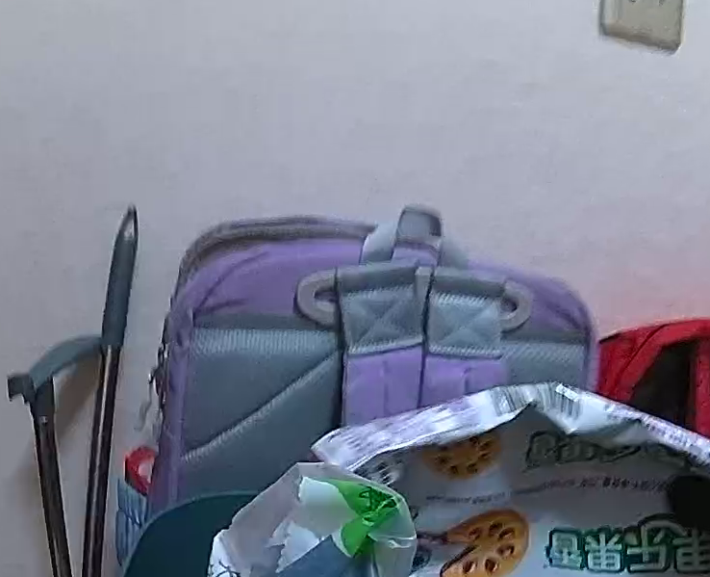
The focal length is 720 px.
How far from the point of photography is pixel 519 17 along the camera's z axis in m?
0.580

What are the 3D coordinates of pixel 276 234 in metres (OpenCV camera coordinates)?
(-0.063, -0.044, 0.580)

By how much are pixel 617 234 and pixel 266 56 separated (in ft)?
1.130

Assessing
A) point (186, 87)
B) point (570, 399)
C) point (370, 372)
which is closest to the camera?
point (570, 399)

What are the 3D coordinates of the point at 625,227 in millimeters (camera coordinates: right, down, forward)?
(248, -63, 634)

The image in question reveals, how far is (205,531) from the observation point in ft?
1.248

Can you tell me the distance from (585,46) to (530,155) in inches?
4.45

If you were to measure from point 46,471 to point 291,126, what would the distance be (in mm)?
350

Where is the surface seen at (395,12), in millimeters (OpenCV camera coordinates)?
(35, -231, 570)

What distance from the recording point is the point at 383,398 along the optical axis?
0.439 meters

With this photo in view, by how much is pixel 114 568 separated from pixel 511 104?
1.801 ft

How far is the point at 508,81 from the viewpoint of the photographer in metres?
0.593

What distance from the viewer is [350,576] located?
0.127 metres

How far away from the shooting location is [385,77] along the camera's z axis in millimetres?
583

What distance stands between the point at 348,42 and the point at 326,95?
0.049 meters

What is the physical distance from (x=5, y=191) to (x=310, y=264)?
309mm

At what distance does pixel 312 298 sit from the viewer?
0.439 meters

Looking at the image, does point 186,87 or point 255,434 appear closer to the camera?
point 255,434

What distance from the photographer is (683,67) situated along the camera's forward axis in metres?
0.600

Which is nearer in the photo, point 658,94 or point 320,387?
point 320,387

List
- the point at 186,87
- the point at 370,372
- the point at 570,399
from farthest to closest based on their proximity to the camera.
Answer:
the point at 186,87 > the point at 370,372 > the point at 570,399

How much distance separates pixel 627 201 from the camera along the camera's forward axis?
628 millimetres

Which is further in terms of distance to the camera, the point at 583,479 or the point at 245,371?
the point at 245,371
